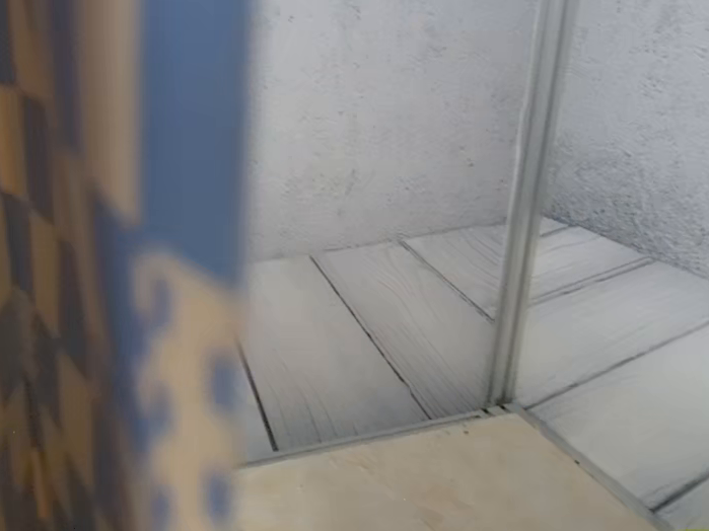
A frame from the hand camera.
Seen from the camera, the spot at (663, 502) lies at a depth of 75.8 centimetres.
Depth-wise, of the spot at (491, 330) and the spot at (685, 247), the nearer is the spot at (685, 247).
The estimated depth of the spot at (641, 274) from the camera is 79.7 centimetres.
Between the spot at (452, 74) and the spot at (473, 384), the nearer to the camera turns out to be the spot at (452, 74).
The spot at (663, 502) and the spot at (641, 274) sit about 23.1 centimetres from each other.
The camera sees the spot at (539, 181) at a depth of 89.4 centimetres.
